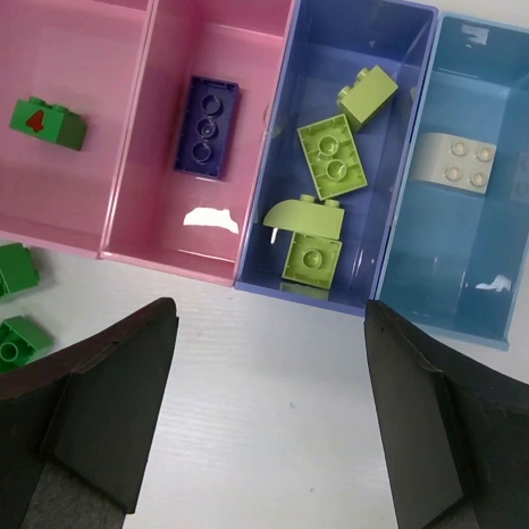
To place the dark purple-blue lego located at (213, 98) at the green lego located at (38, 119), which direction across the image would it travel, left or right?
Left
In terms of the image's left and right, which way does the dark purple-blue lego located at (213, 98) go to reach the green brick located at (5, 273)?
Left
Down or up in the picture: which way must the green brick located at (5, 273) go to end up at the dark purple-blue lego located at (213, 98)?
Up
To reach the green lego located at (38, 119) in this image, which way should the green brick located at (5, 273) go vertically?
Up
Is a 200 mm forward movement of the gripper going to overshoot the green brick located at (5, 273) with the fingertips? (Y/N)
Y
